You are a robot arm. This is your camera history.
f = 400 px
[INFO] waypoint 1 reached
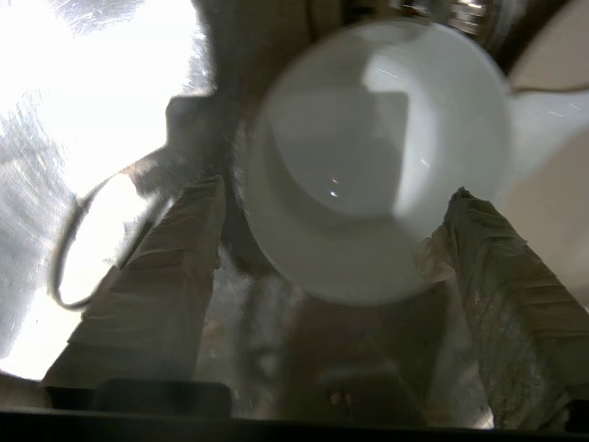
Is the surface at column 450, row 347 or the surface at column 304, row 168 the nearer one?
surface at column 304, row 168
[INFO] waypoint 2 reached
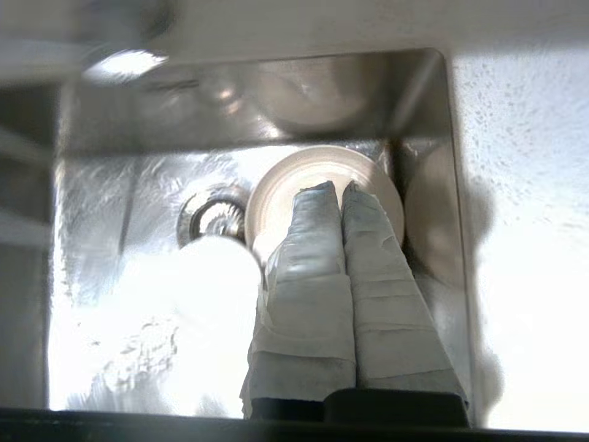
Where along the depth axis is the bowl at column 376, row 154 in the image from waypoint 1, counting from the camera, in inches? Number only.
8.1
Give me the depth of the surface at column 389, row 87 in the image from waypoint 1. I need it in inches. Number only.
7.6
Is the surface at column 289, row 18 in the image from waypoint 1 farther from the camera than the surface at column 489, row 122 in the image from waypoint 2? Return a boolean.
false
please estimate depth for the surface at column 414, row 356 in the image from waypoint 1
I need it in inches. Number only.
10.6
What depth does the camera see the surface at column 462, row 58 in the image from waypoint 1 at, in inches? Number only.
6.9
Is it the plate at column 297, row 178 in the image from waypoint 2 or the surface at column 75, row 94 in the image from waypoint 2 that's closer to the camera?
surface at column 75, row 94 in the image from waypoint 2
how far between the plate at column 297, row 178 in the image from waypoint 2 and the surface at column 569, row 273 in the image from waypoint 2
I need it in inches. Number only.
12.7
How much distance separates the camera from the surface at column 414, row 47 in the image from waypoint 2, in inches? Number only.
12.8
